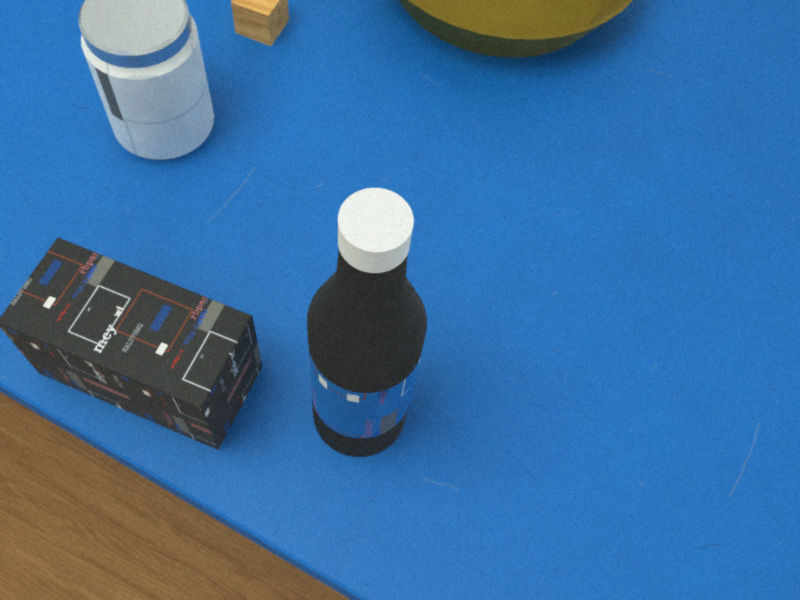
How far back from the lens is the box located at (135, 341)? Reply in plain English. 46.0 centimeters or so.
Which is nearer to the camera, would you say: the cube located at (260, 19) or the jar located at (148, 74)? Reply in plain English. The jar is the nearer one.
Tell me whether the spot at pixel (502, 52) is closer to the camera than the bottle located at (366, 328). no
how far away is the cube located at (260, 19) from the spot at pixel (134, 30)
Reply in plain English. Around 14.7 centimeters.
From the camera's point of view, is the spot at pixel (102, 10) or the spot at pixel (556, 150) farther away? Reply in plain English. The spot at pixel (556, 150) is farther.
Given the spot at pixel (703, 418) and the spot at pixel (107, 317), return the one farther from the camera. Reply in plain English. The spot at pixel (703, 418), by depth.
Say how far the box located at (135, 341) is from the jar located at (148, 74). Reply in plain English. About 18.1 centimeters.
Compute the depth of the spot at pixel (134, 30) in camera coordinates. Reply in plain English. Estimated at 51.9 centimeters.
